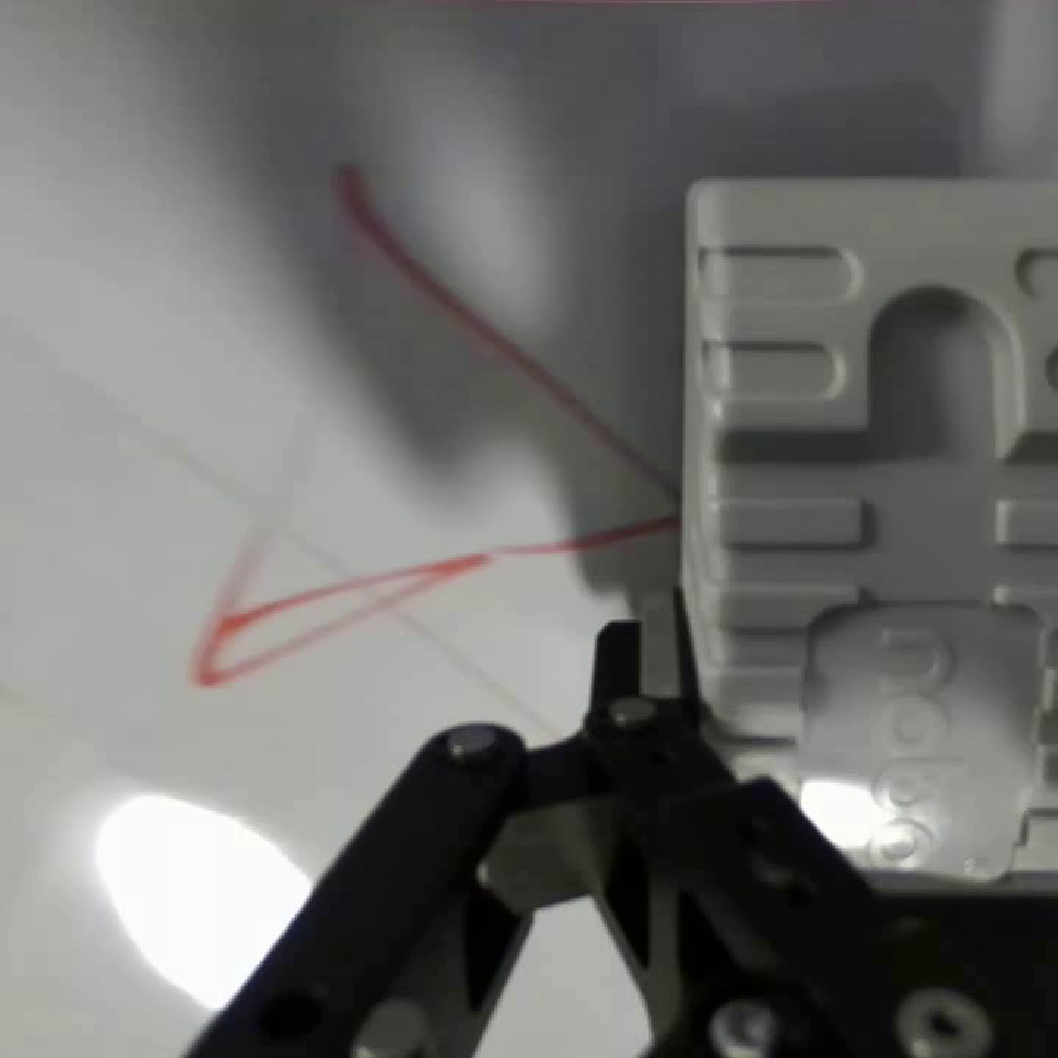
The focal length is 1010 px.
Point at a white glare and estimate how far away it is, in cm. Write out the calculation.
Position in the image: (207, 891)
Edges: (138, 946), (236, 820)
Size in pixels = √((236 − 138)² + (946 − 820)²) = 160 px
Actual size ≈ 2.8 cm
Distance from the camera = focal length × actual size / size in pixels = 1010 × 2.8 / 160 = 17.7 cm
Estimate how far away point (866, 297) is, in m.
0.116
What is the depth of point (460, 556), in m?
0.164
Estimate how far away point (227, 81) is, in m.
0.130
